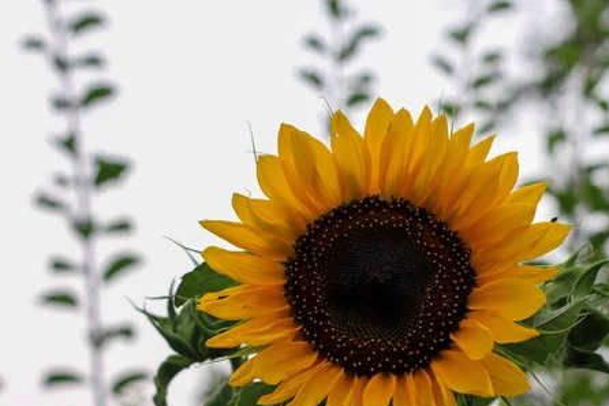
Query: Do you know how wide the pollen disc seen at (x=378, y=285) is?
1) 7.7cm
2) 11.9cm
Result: 1
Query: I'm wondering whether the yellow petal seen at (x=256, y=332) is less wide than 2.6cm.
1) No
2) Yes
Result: 2
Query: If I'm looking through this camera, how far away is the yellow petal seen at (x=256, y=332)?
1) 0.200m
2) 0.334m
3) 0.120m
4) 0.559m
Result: 4
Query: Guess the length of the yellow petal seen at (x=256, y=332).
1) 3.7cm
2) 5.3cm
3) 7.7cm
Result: 1
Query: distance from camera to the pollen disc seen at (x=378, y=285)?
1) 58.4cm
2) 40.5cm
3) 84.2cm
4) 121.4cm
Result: 1
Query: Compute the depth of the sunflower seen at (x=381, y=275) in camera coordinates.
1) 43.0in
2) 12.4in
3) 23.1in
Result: 3
